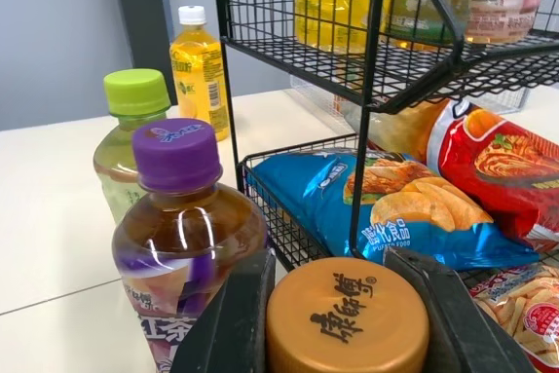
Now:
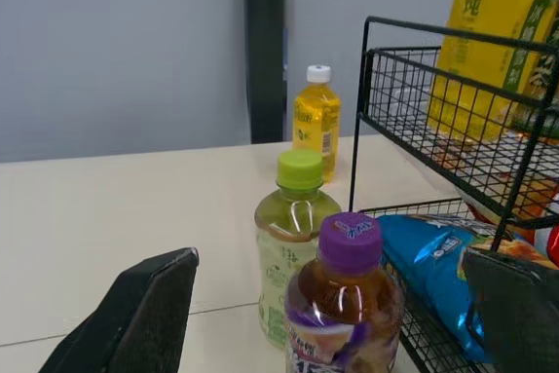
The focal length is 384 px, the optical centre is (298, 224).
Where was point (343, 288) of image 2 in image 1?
[180, 216]
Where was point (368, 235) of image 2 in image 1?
[193, 137]
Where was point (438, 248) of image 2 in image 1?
[325, 178]
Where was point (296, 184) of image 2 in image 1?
[131, 108]
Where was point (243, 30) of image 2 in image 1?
out of view
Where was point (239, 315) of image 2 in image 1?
[112, 291]
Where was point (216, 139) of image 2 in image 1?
[102, 113]
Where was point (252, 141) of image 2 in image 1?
hidden
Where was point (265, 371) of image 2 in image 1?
[142, 349]
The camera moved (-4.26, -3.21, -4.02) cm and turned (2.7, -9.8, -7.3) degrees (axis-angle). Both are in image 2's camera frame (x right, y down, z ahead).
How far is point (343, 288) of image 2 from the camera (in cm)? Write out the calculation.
In image 1: (180, 216)
Lens distortion: small
Without the rotation = (180, 216) rotated by (-2.7, 9.8, 7.3) degrees = (250, 224)
Parallax in x = 250 - 343 = -93 px
Pixels from centre = 250 - 298 = -48 px
Depth = (focal length * move right - pixels from centre * move ahead) / parallax = (384 * (-4.26) - (-48) * (-4.02)) / (-93) = (-1635.84 - 192.96) / (-93) = -1828.8 / (-93) = 19.7 cm
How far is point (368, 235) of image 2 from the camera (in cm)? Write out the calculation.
In image 1: (193, 137)
Lens distortion: small
Without the rotation = (193, 137) rotated by (-2.7, 9.8, 7.3) degrees = (272, 150)
Parallax in x = 272 - 368 = -96 px
Pixels from centre = 272 - 298 = -26 px
Depth = (focal length * move right - pixels from centre * move ahead) / parallax = (384 * (-4.26) - (-26) * (-4.02)) / (-96) = (-1635.84 - 104.52) / (-96) = -1740.36 / (-96) = 18.1 cm
